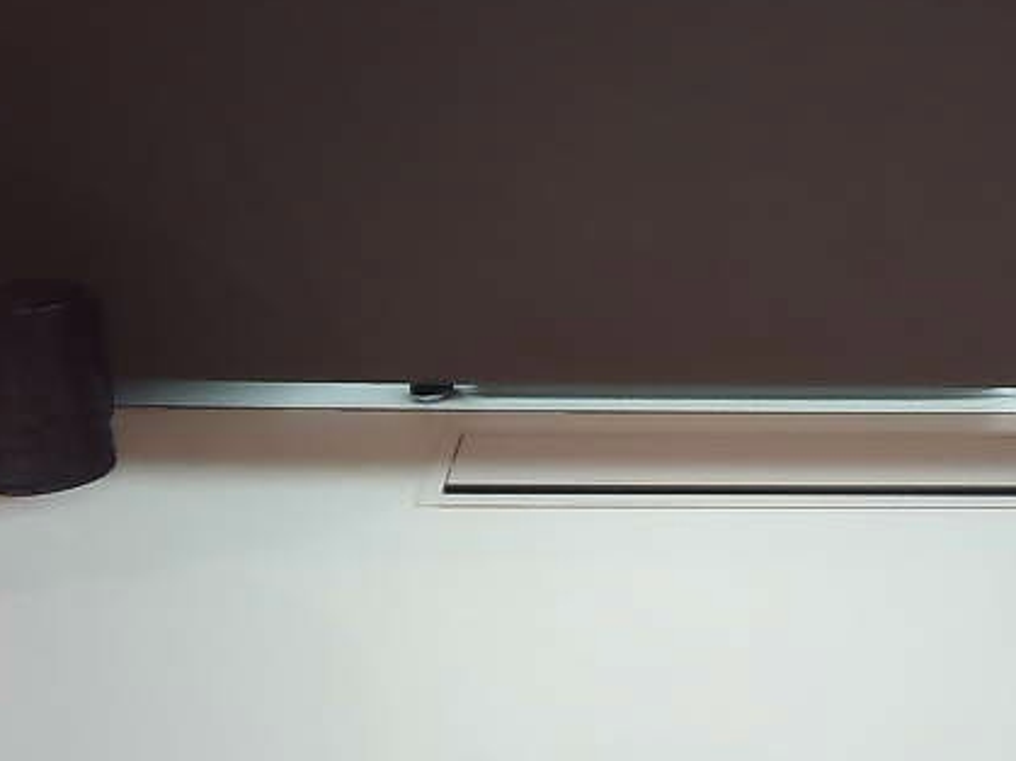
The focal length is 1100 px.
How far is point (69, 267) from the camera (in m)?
0.681
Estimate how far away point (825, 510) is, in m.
0.603
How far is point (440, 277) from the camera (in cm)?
68.9
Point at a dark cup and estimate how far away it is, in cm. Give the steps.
Position in the image: (20, 342)
Opposite edges: (9, 282), (44, 490)
Span in pixels = sqrt((44 - 9)^2 + (490 - 282)^2) = 211 px
True span ≈ 11.7 cm
Distance from the camera = focal length * true span / span in pixels = 1100 * 11.7 / 211 = 61.0 cm
